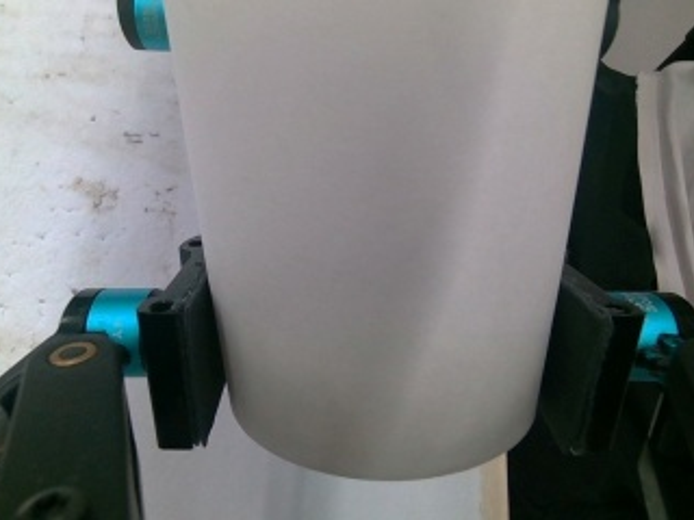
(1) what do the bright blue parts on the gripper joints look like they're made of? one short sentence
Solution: They look like anodised metal.
(2) Are the camera and the point at (521, 135) separated by more than 27 mm? True or false?
Solution: true
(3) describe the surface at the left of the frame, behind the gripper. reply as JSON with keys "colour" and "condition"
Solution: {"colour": "white", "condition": "marked with brownish stains and scuffs"}
(4) Hey, which is nearer the camera, the point at (63, 161) or the plain white paper cup at (376, 228)?
Solution: plain white paper cup at (376, 228)
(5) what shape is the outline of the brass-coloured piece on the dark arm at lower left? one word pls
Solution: Round
